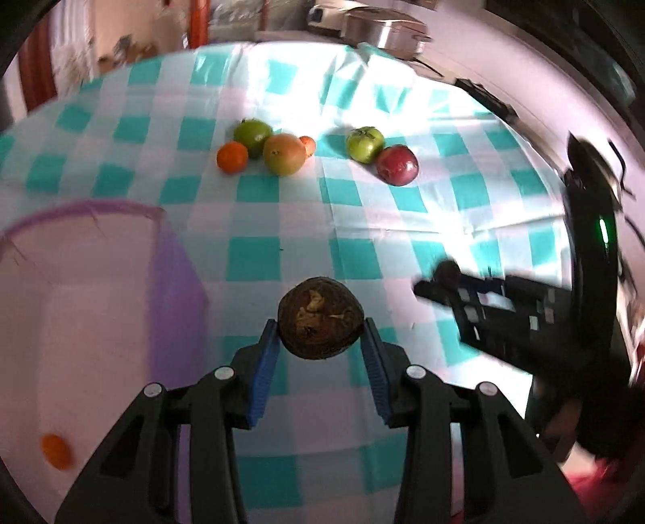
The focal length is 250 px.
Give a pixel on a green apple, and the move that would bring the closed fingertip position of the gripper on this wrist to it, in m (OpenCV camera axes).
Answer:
(365, 144), offset (0.069, -0.224, 0.221)

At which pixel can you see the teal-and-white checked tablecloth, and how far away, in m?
(355, 226), 0.310 m

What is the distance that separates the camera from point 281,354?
21.2 cm

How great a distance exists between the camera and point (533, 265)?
11.55 inches

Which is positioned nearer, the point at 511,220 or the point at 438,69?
the point at 511,220

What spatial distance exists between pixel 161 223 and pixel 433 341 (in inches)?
10.79

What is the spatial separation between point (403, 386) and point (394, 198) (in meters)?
0.33

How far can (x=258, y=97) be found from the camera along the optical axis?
0.31 metres

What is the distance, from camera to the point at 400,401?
0.216ft

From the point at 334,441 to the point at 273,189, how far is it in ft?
0.99

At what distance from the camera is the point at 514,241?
1.002ft

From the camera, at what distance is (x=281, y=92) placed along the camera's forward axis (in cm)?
31.8

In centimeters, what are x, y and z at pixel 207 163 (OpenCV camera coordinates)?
(-17.2, -15.3, 32.2)

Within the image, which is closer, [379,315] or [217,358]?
[217,358]

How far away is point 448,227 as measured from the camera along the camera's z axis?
1.146 feet

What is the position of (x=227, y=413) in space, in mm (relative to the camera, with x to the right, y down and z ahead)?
(-28, 44, 61)

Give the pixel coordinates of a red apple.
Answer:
(397,164)

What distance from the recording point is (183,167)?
310mm

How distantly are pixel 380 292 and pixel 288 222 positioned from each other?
0.14 metres

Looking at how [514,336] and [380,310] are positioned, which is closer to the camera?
[514,336]
